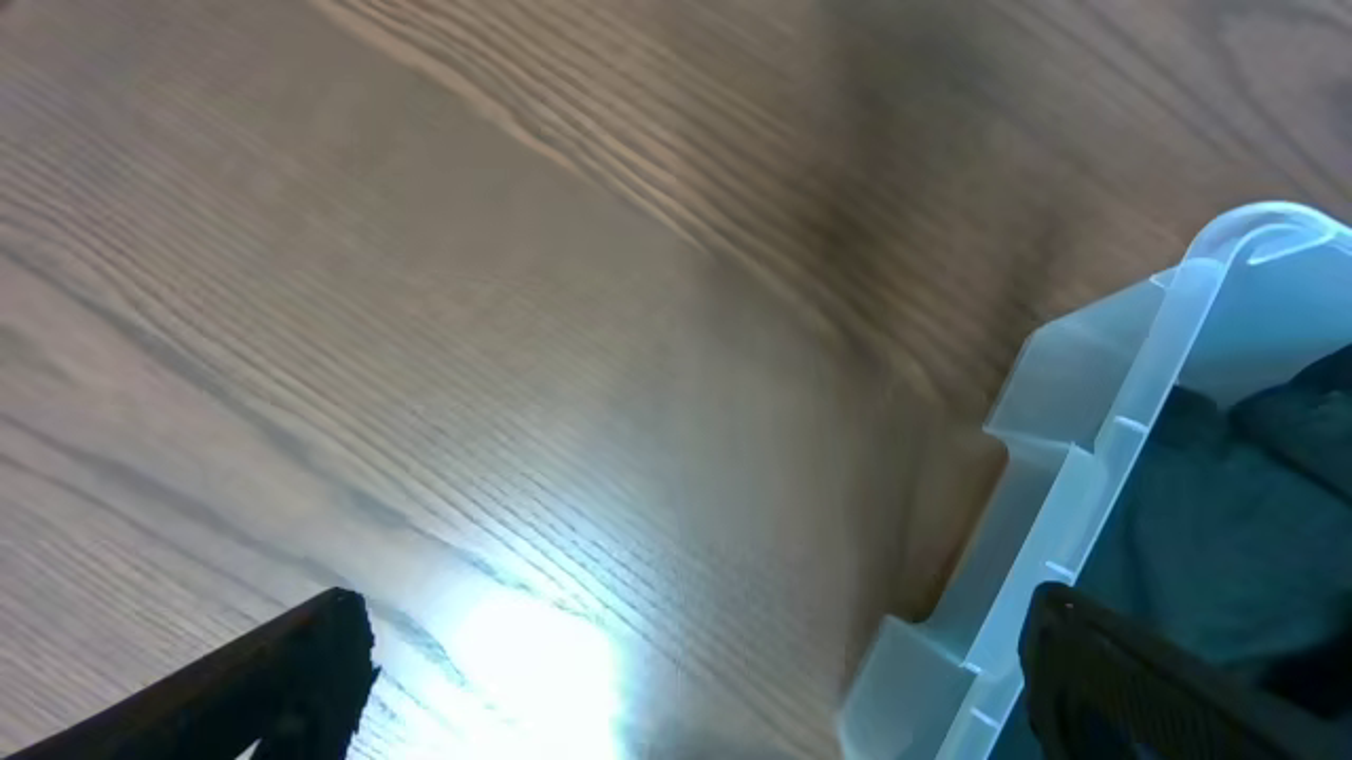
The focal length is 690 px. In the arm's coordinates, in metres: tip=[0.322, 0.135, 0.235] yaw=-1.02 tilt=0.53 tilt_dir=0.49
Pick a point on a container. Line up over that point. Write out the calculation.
Container: at (1270, 264)
Where the gripper would land: (660, 485)
Offset right in the picture ≈ 0.204 m
Offset up in the picture ≈ 0.084 m
Picture right, in the arm's axes = (cos(yaw), sin(yaw)) = (cos(-1.02), sin(-1.02)) = (0.523, -0.852)
Picture up, in the arm's axes = (-sin(yaw), cos(yaw)) = (0.852, 0.523)
Move = offset right * picture right + offset up * picture up = 0.204 * (0.523, -0.852) + 0.084 * (0.852, 0.523) = (0.178, -0.130) m
Goal = tip + move = (0.322, 0.135) + (0.178, -0.130) = (0.500, 0.005) m
Distance to move = sqrt(0.178^2 + (-0.130)^2) = 0.220 m
Lined up already (within 0.02 m)? 0.220 >= 0.02, so no
